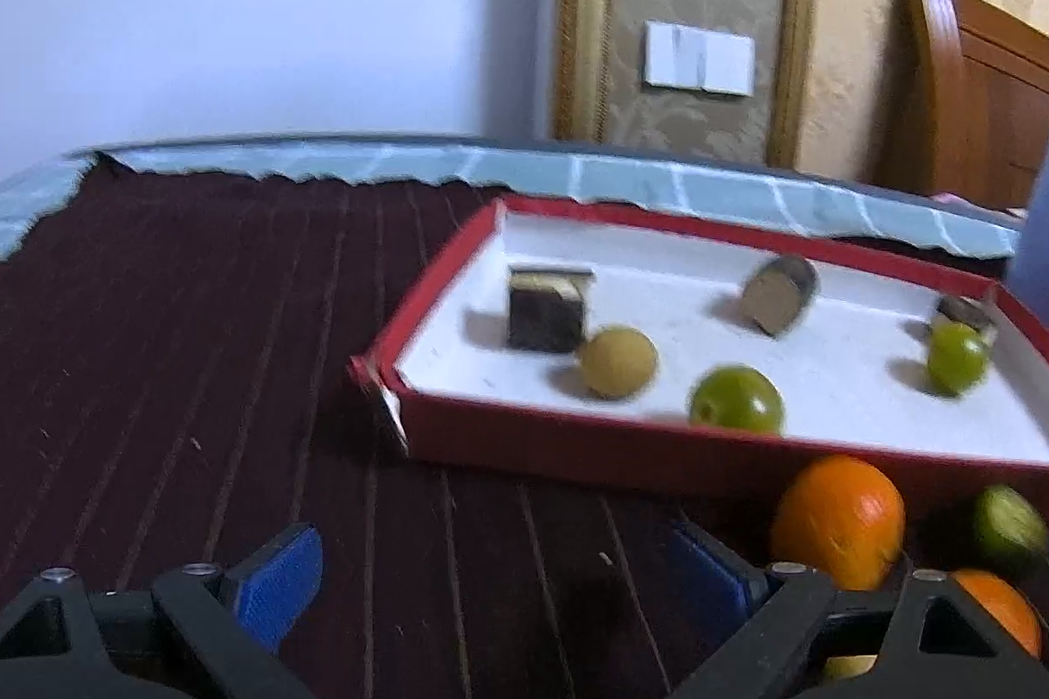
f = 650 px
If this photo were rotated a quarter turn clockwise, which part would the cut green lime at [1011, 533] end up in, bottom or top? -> bottom
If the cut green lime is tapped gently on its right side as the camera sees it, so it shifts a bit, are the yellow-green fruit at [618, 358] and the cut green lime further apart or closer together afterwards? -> closer together
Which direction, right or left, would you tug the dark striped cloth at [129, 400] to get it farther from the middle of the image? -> left
